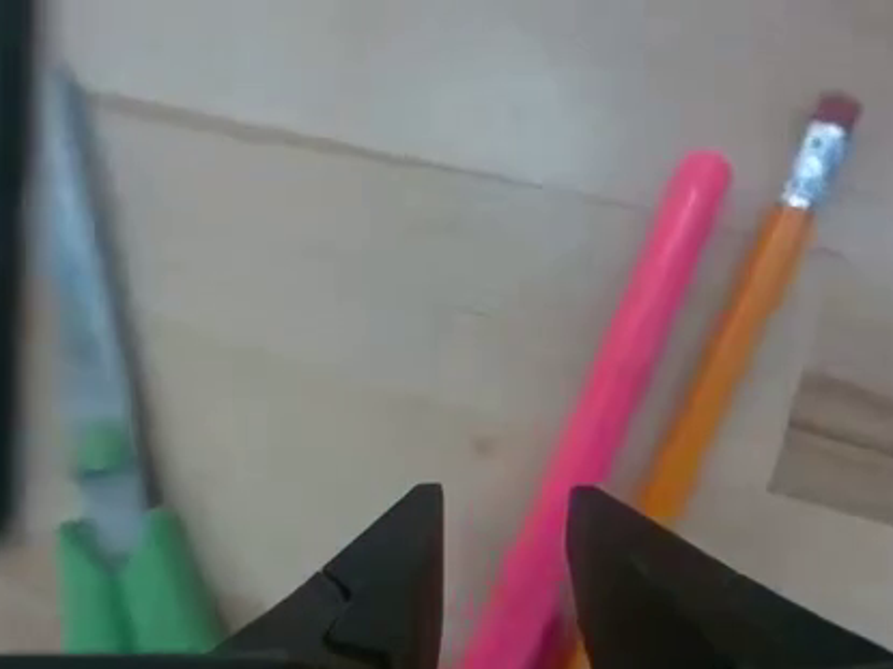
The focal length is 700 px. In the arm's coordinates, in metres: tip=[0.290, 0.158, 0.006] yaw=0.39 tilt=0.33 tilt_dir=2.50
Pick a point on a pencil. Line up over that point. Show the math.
Pencil: at (771, 265)
Going straight down, the gripper lands at: (517, 476)
Gap right in the picture ~ 0.044 m
Gap up in the picture ~ 0.039 m
Picture right, in the arm's axes = (cos(yaw), sin(yaw)) = (cos(0.39), sin(0.39)) = (0.925, 0.380)
Picture up, in the arm's axes = (-sin(yaw), cos(yaw)) = (-0.380, 0.925)
Move = gap right * picture right + gap up * picture up = 0.044 * (0.925, 0.380) + 0.039 * (-0.380, 0.925) = (0.026, 0.053) m
Goal = tip + move = (0.290, 0.158) + (0.026, 0.053) = (0.316, 0.211) m
Distance to move = sqrt(0.026**2 + 0.053**2) = 0.059 m
Lined up before moving (within 0.02 m)? 0.059 >= 0.02, so no
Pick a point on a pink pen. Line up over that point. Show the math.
Pink pen: at (521, 622)
Going straight down, the gripper lands at: (517, 476)
Gap right in the picture ~ 0.001 m
Gap up in the picture ~ -0.026 m
Picture right, in the arm's axes = (cos(yaw), sin(yaw)) = (cos(0.39), sin(0.39)) = (0.925, 0.380)
Picture up, in the arm's axes = (-sin(yaw), cos(yaw)) = (-0.380, 0.925)
Move = gap right * picture right + gap up * picture up = 0.001 * (0.925, 0.380) + (-0.026) * (-0.380, 0.925) = (0.011, -0.024) m
Goal = tip + move = (0.290, 0.158) + (0.011, -0.024) = (0.301, 0.134) m
Distance to move = sqrt(0.011**2 + (-0.024)**2) = 0.026 m
Lined up before moving (within 0.02 m)? 0.026 >= 0.02, so no
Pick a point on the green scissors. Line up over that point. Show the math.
Green scissors: at (134, 599)
Going straight down, the gripper lands at: (517, 476)
Gap right in the picture ~ -0.078 m
Gap up in the picture ~ -0.027 m
Picture right, in the arm's axes = (cos(yaw), sin(yaw)) = (cos(0.39), sin(0.39)) = (0.925, 0.380)
Picture up, in the arm's axes = (-sin(yaw), cos(yaw)) = (-0.380, 0.925)
Move = gap right * picture right + gap up * picture up = -0.078 * (0.925, 0.380) + (-0.027) * (-0.380, 0.925) = (-0.062, -0.055) m
Goal = tip + move = (0.290, 0.158) + (-0.062, -0.055) = (0.228, 0.103) m
Distance to move = sqrt((-0.062)**2 + (-0.055)**2) = 0.083 m
Lined up before moving (within 0.02 m)? 0.083 >= 0.02, so no
